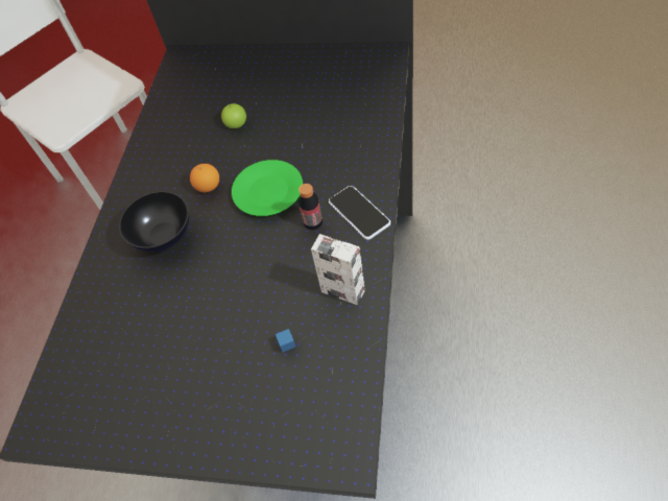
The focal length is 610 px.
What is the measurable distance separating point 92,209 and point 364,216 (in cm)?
168.3

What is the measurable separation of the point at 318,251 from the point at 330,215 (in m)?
0.274

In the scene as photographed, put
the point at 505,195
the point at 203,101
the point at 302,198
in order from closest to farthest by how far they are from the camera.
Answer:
the point at 302,198 < the point at 203,101 < the point at 505,195

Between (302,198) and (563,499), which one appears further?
(563,499)

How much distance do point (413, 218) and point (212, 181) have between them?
3.762ft

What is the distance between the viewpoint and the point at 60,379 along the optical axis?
49.97 inches

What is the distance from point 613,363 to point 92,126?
2.045 m

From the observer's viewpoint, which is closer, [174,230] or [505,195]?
[174,230]

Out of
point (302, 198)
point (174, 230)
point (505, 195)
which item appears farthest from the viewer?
point (505, 195)

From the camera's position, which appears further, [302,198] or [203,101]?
[203,101]

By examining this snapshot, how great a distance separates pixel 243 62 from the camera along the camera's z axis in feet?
5.859

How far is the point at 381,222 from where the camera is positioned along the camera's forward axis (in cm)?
139.6

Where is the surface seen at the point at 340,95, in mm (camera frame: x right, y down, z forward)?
(19, -426, 1661)

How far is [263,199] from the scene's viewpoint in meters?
1.478

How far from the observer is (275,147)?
5.176 ft

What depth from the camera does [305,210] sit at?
1.356 metres

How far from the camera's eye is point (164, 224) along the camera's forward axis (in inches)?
57.76

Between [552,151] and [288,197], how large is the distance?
5.021ft

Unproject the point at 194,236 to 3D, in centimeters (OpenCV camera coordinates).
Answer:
(-33.2, -3.4, 144.3)

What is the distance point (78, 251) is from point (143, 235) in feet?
4.070

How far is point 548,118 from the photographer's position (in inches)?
104.92

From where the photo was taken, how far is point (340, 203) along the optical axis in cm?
144.1

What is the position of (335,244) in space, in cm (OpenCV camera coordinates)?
(0.3, -1.1, 117.8)
